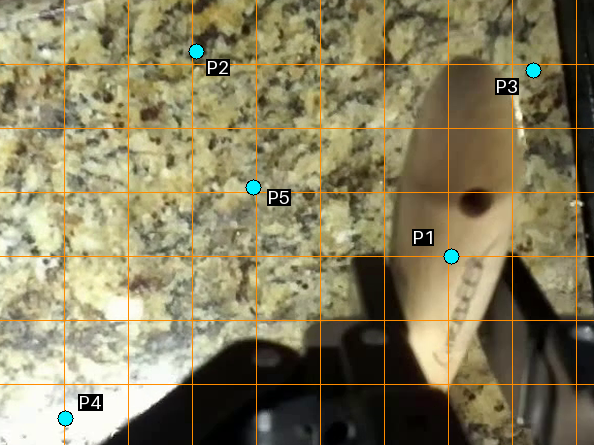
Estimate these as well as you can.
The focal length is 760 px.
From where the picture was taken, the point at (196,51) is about 308 mm away.
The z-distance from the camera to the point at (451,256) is 146 mm.
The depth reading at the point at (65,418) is 342 mm.
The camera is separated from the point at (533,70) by 327 mm.
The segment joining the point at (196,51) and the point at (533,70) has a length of 144 mm.
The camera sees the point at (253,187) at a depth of 325 mm.
